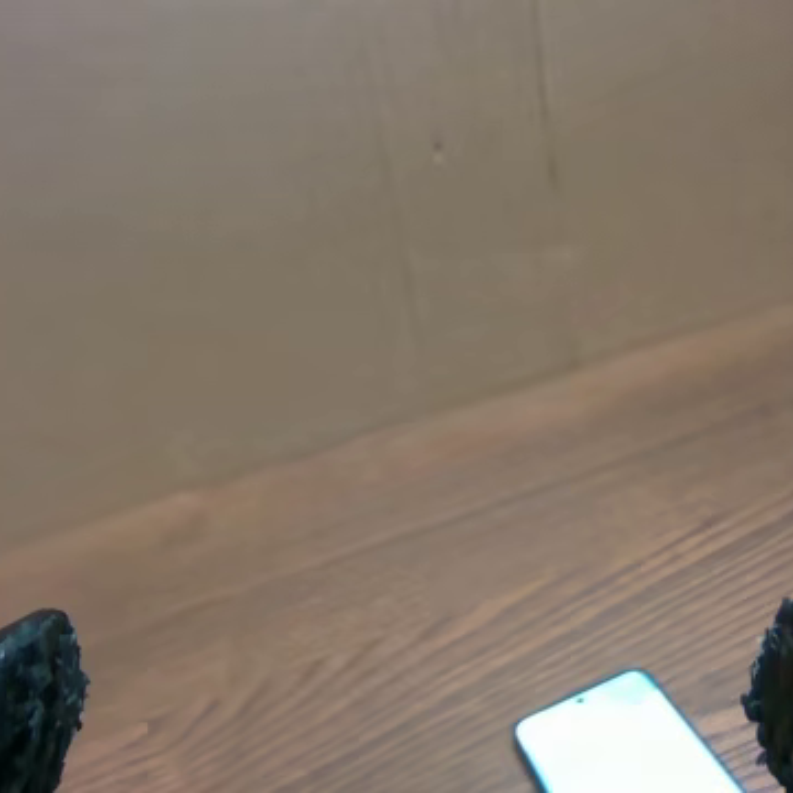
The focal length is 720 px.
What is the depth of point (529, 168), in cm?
61.5
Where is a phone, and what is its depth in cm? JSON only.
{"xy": [613, 741], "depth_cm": 33.1}
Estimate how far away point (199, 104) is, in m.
0.53
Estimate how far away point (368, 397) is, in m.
0.65
